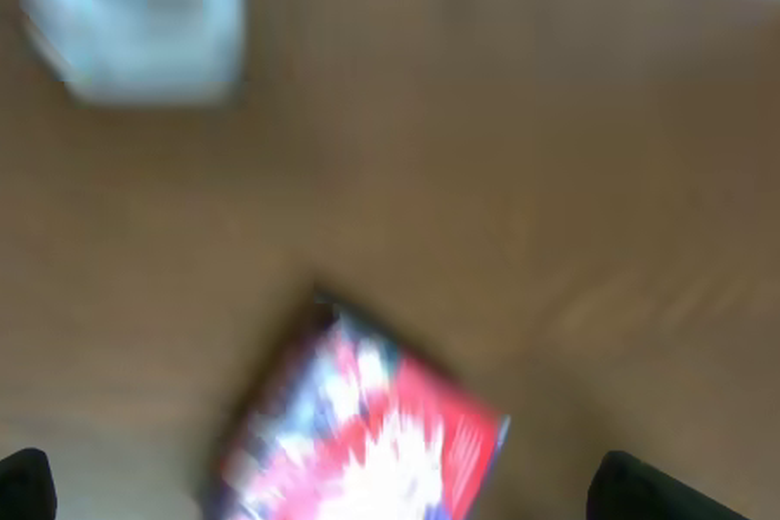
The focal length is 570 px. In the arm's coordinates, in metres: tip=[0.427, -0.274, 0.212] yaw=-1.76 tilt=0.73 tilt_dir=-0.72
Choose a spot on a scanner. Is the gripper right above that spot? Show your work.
Scanner: at (132, 32)
Spot straight below the gripper: (141, 405)
Gap right in the picture ≈ -0.022 m
Gap up in the picture ≈ 0.173 m
Picture right, in the arm's axes = (cos(yaw), sin(yaw)) = (cos(-1.76), sin(-1.76)) = (-0.188, -0.982)
Picture up, in the arm's axes = (-sin(yaw), cos(yaw)) = (0.982, -0.188)
Move = gap right * picture right + gap up * picture up = -0.022 * (-0.188, -0.982) + 0.173 * (0.982, -0.188) = (0.174, -0.011) m
Target = tip + move = (0.427, -0.274) + (0.174, -0.011) = (0.601, -0.285) m
Length of the move = sqrt(0.174^2 + (-0.011)^2) = 0.174 m
Lined up (within 0.02 m)? 0.174 >= 0.02, so no
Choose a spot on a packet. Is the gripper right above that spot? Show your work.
Packet: at (357, 475)
Spot straight below the gripper: (141, 405)
Gap right in the picture ≈ 0.091 m
Gap up in the picture ≈ -0.029 m
Picture right, in the arm's axes = (cos(yaw), sin(yaw)) = (cos(-1.76), sin(-1.76)) = (-0.188, -0.982)
Picture up, in the arm's axes = (-sin(yaw), cos(yaw)) = (0.982, -0.188)
Move = gap right * picture right + gap up * picture up = 0.091 * (-0.188, -0.982) + (-0.029) * (0.982, -0.188) = (-0.046, -0.084) m
Target = tip + move = (0.427, -0.274) + (-0.046, -0.084) = (0.381, -0.358) m
Length of the move = sqrt((-0.046)^2 + (-0.084)^2) = 0.096 m
Lined up (within 0.02 m)? 0.096 >= 0.02, so no
